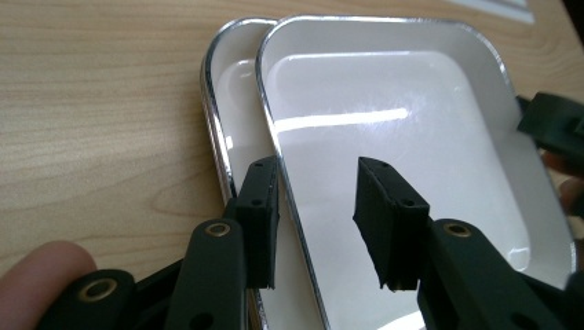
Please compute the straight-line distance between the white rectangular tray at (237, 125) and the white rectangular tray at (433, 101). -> 118 mm
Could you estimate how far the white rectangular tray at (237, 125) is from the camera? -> 124 mm
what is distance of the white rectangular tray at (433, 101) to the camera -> 174 mm
